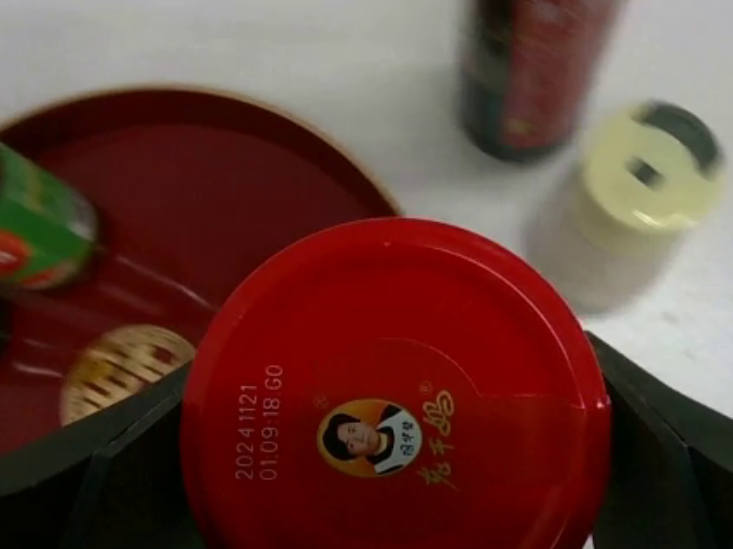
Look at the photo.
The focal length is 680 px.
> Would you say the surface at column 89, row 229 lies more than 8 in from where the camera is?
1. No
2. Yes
2
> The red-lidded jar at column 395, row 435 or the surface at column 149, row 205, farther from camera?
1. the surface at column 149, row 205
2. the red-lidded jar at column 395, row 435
1
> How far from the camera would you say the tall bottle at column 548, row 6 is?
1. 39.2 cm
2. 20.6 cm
2
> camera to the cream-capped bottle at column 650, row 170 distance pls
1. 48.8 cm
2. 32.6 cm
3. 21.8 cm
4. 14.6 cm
3
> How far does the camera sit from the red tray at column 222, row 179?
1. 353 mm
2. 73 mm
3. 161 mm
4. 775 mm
1
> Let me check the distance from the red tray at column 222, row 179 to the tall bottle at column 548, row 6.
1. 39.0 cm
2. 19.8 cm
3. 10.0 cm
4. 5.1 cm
2
